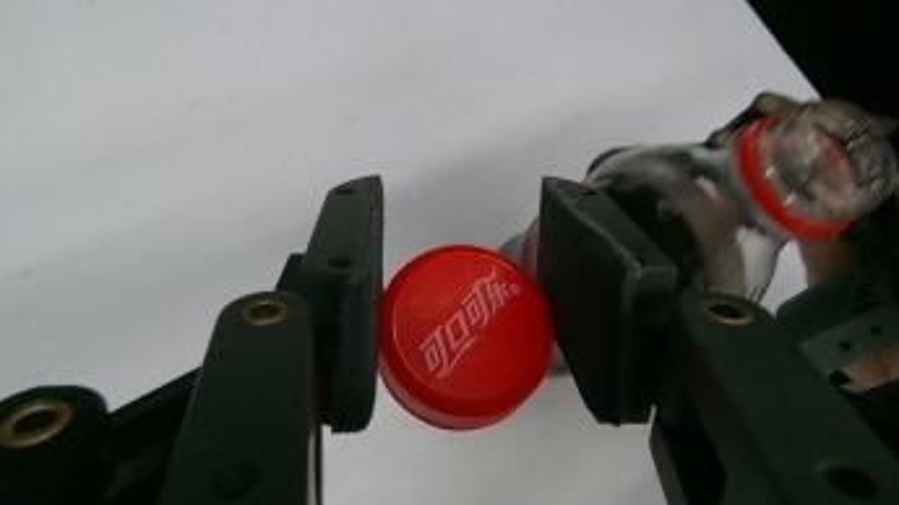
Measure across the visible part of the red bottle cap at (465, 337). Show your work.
Actual size ≈ 3.1 cm
Edges: (465, 245), (465, 428)
Apparent size = 428 − 245 = 183 px
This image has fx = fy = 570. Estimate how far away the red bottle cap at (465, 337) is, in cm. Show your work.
Depth = focal length × actual size / apparent size = 570 × 3.1 / 183 = 9.7 cm
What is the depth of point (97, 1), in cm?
27.7
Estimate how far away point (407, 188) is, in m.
0.30
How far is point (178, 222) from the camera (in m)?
0.26
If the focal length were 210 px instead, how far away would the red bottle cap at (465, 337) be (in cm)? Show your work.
Depth = focal length × actual size / apparent size = 210 × 3.1 / 183 = 3.6 cm
